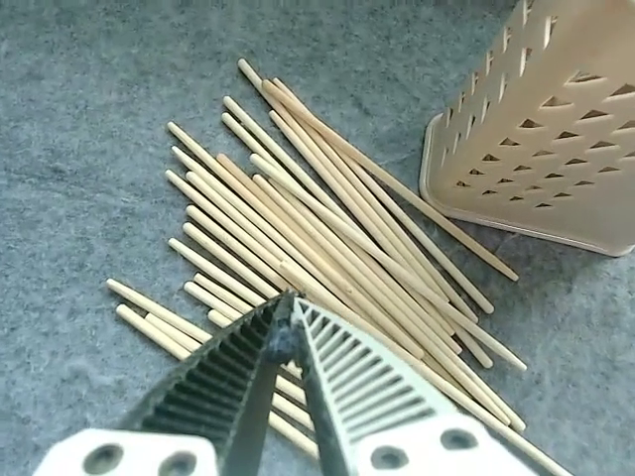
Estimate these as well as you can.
The surface at (590, 146) is at a depth of 19 cm.
From where the picture was taken, the surface at (424, 290) is about 25 cm away.
From the viewpoint, the surface at (208, 152) is farther than the surface at (81, 296) by approximately 4 cm.
